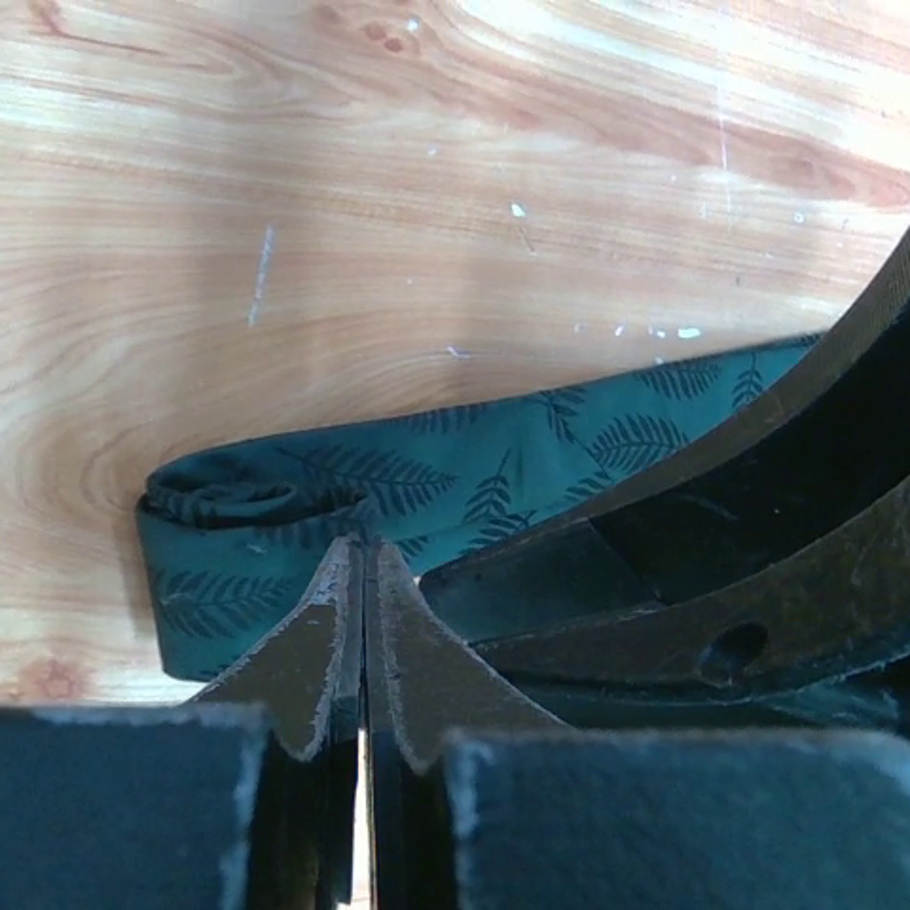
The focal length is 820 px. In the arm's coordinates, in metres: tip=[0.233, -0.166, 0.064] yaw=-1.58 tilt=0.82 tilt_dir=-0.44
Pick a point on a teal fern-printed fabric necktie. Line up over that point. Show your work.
Teal fern-printed fabric necktie: pixel (438, 478)
Going straight down, the gripper lands at: (290, 511)
Gap right in the image ≈ 0.039 m
Gap up in the image ≈ 0.004 m
Image right, in the arm's axes = (cos(yaw), sin(yaw)) = (cos(-1.58), sin(-1.58)) = (-0.009, -1.000)
Image up, in the arm's axes = (-sin(yaw), cos(yaw)) = (1.000, -0.009)
Move = gap right · image right + gap up · image up = 0.039 · (-0.009, -1.000) + 0.004 · (1.000, -0.009) = (0.004, -0.039) m
New position = tip + move = (0.233, -0.166) + (0.004, -0.039) = (0.237, -0.205) m
Distance to move = √(0.004² + (-0.039)²) = 0.039 m
Already lined up (within 0.02 m)? 0.039 ≥ 0.02, so no
